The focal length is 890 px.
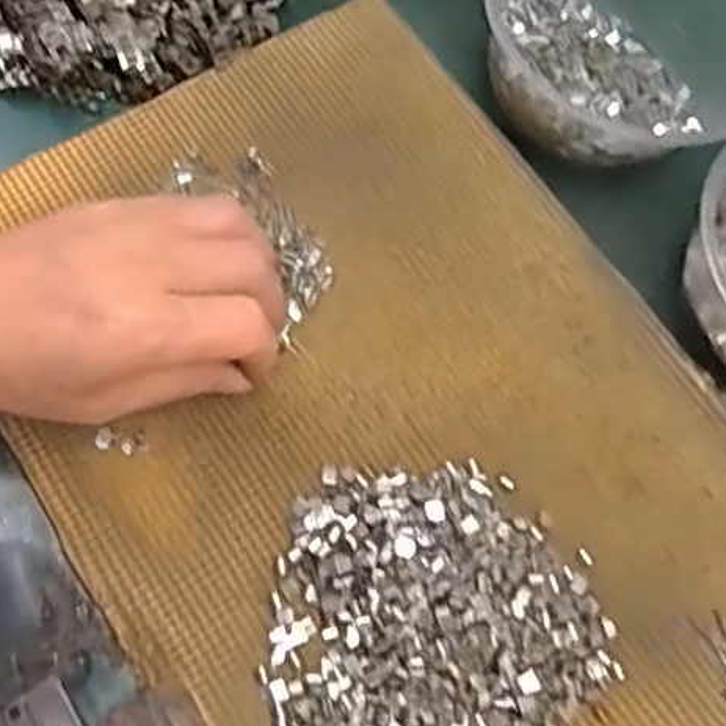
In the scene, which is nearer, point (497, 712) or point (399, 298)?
point (497, 712)

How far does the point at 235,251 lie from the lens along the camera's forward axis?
305mm

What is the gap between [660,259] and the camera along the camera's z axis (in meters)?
0.446

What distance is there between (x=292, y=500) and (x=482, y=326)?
0.114 m

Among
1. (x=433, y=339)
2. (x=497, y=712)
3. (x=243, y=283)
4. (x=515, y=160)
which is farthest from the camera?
(x=515, y=160)

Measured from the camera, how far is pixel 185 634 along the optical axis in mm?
325

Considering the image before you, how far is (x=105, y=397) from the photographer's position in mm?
297

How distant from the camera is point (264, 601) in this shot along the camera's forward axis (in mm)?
334

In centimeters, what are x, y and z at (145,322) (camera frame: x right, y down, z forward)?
(-7.1, -1.3, 27.9)

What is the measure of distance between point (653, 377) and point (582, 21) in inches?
7.10

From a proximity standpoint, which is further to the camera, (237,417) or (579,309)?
(579,309)

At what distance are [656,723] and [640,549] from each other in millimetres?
63

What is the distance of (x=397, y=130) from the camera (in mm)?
418

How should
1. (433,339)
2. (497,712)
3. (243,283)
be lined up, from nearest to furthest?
(243,283)
(497,712)
(433,339)

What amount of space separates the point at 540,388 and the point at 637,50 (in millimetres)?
194

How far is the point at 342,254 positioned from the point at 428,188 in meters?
0.054

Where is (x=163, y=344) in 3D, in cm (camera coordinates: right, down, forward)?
(-6.6, -0.6, 28.5)

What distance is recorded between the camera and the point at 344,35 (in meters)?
0.431

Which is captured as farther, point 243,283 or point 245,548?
point 245,548

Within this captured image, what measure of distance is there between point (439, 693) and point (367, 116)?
250 millimetres

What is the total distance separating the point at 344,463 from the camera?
36.2 centimetres

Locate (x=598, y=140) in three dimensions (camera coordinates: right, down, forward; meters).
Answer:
(0.102, -0.100, 0.412)

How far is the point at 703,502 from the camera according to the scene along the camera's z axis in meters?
0.393
